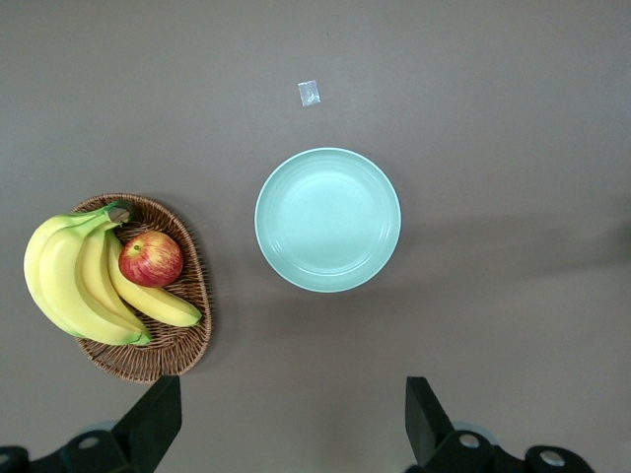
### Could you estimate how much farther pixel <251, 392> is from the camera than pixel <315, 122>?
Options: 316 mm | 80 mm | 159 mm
80 mm

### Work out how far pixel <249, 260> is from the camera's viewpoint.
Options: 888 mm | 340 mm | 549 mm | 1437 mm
549 mm

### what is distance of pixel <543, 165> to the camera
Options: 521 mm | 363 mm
521 mm

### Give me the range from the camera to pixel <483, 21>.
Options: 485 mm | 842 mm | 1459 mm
485 mm

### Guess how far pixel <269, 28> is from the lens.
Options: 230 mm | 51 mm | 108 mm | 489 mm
489 mm

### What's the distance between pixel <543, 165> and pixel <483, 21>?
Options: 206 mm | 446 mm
206 mm

